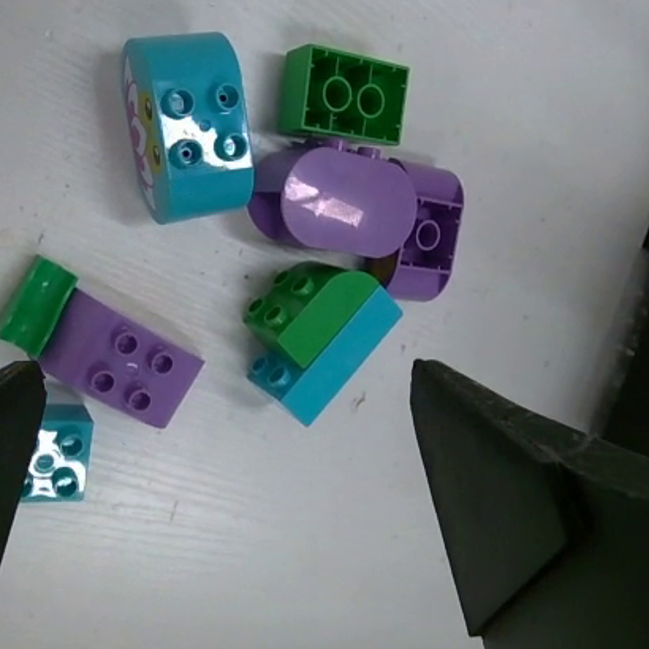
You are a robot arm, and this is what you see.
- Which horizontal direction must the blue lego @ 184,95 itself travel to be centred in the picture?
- right
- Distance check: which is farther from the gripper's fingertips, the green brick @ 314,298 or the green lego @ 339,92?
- the green lego
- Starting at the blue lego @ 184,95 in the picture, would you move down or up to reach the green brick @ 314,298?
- down
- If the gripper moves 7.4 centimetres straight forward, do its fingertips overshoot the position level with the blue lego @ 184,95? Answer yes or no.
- no
